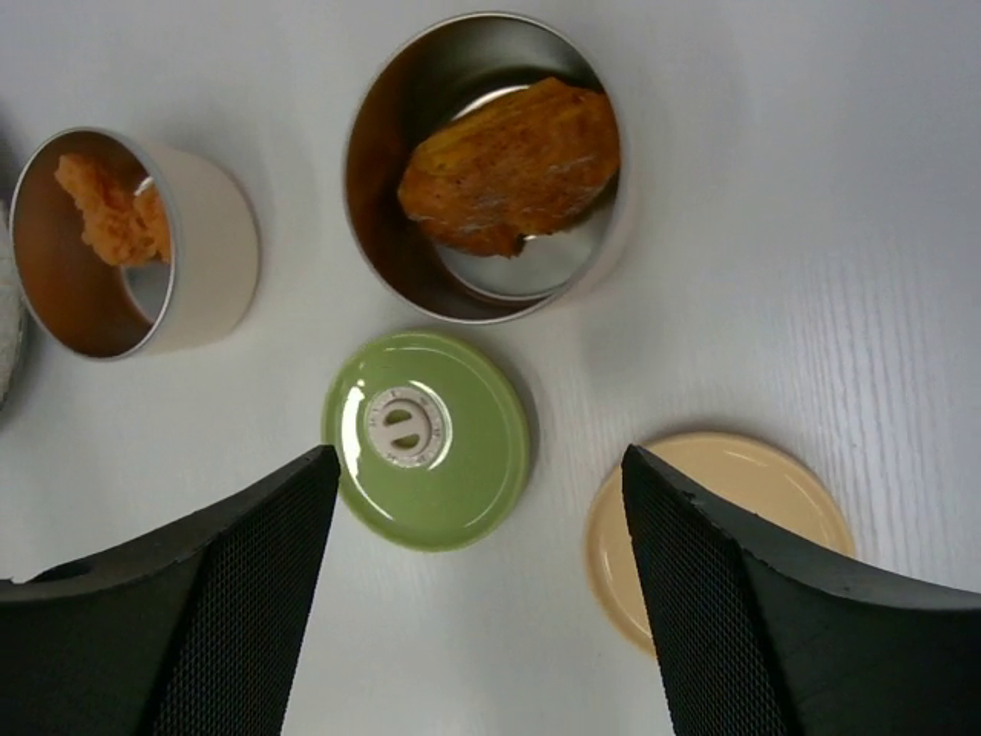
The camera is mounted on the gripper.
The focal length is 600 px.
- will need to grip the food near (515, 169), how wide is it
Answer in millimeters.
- 58mm
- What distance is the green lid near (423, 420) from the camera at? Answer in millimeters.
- 310mm
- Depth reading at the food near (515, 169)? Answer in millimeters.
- 230mm
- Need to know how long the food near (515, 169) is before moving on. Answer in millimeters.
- 91mm
